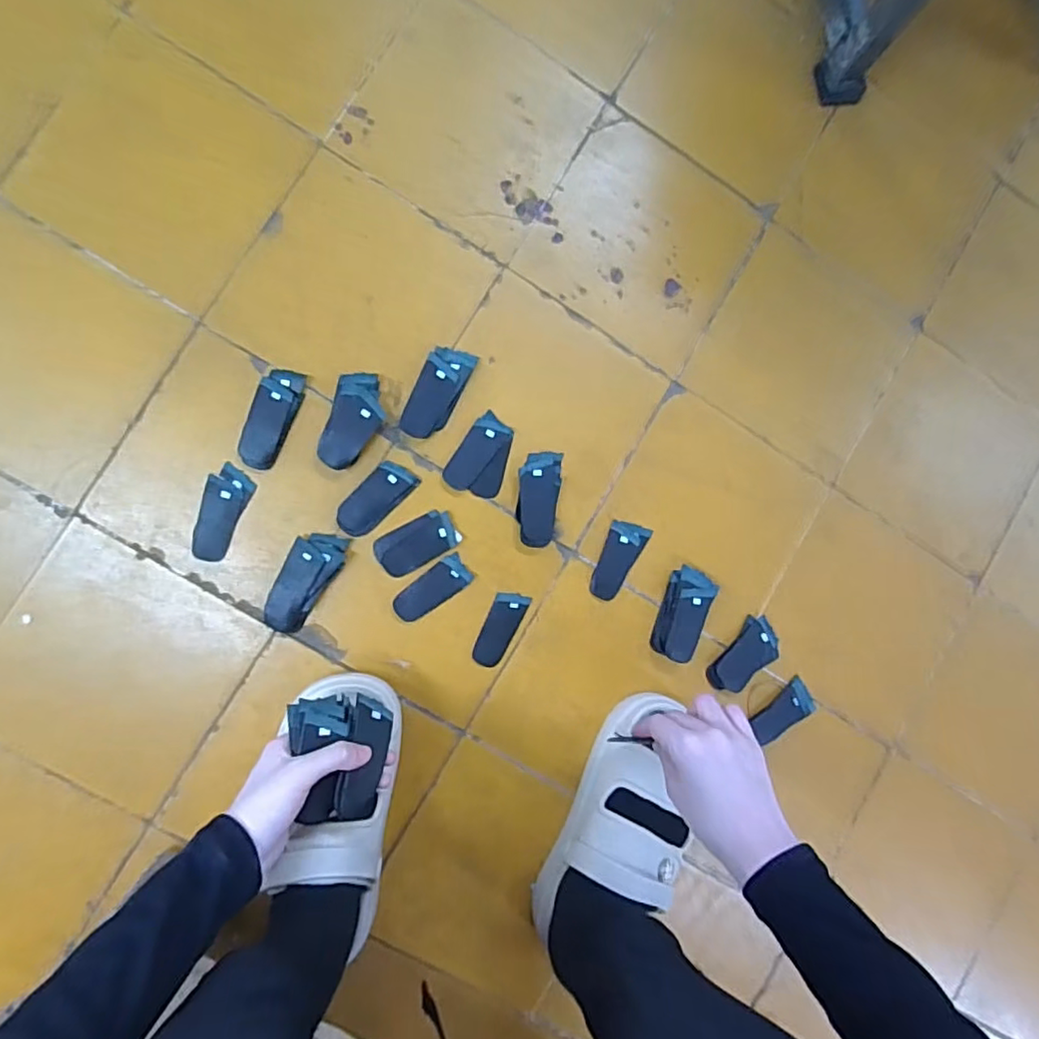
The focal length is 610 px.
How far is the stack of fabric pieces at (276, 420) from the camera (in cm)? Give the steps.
Edge pixels: (289, 370), (252, 469)
Actual span ~ 9.5 cm
Span in the image = sqrt((289 - 252)**2 + (469 - 370)**2) = 106 px
Distance = focal length * actual span / span in the image = 610 * 9.5 / 106 = 54.7 cm
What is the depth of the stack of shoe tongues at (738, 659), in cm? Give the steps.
Edge pixels: (766, 618), (712, 687)
Actual span ~ 8.9 cm
Span in the image = sqrt((766 - 712)**2 + (687 - 618)**2) = 88 px
Distance = focal length * actual span / span in the image = 610 * 8.9 / 88 = 61.7 cm
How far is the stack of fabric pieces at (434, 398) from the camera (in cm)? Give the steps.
Edge pixels: (456, 350), (413, 438)
Actual span ~ 9.3 cm
Span in the image = sqrt((456 - 413)**2 + (438 - 350)**2) = 98 px
Distance = focal length * actual span / span in the image = 610 * 9.3 / 98 = 57.9 cm
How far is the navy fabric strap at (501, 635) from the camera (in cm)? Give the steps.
Edge pixels: (517, 593), (483, 667)
Actual span ~ 7.8 cm
Span in the image = sqrt((517 - 483)**2 + (667 - 593)**2) = 81 px
Distance = focal length * actual span / span in the image = 610 * 7.8 / 81 = 58.7 cm
